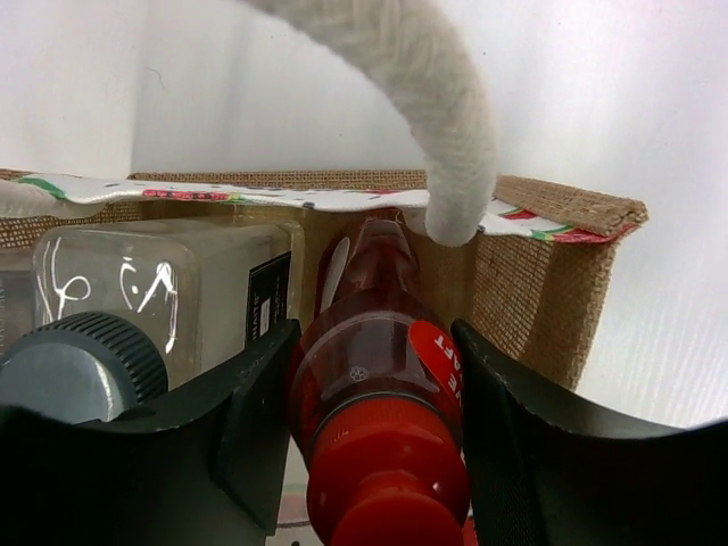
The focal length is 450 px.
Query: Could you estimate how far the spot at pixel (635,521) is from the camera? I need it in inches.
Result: 1.9 in
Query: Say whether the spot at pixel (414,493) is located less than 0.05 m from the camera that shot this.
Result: nope
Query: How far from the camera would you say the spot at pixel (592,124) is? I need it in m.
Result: 0.255 m
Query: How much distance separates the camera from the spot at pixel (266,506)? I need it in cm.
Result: 10.5 cm
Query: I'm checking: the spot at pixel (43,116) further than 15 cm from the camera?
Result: yep
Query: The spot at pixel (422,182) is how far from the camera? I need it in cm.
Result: 25.6 cm
